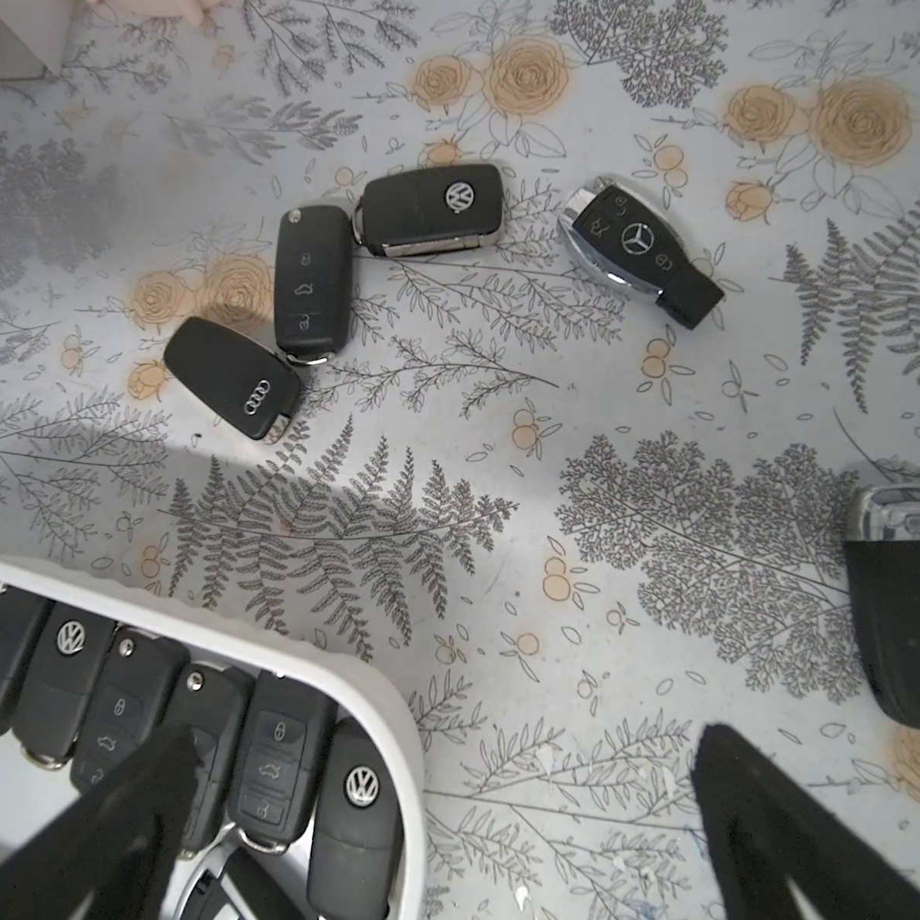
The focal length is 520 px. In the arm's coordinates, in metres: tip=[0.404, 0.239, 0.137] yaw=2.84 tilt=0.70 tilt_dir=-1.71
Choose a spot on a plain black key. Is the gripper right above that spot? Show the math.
Plain black key: pixel (915, 620)
Spot straight below the gripper: (486, 661)
Offset right in the image ≈ 0.152 m
Offset up in the image ≈ 0.018 m
Image right, in the arm's axes = (cos(yaw), sin(yaw)) = (cos(2.84), sin(2.84)) = (-0.955, 0.297)
Image up, in the arm's axes = (-sin(yaw), cos(yaw)) = (-0.297, -0.955)
Move = offset right × image right + offset up × image up = 0.152 × (-0.955, 0.297) + 0.018 × (-0.297, -0.955) = (-0.151, 0.028) m
New position = tip + move = (0.404, 0.239) + (-0.151, 0.028) = (0.253, 0.267) m
Distance to move = √((-0.151)² + 0.028²) = 0.154 m
Lined up (within 0.02 m)? 0.154 ≥ 0.02, so no
